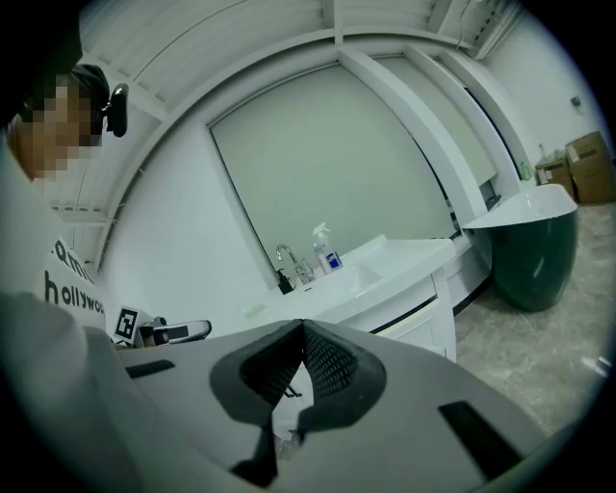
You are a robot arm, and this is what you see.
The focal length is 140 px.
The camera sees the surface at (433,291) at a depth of 34.0 cm.
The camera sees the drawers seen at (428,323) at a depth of 32.9 cm.
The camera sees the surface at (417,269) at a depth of 30.9 cm.
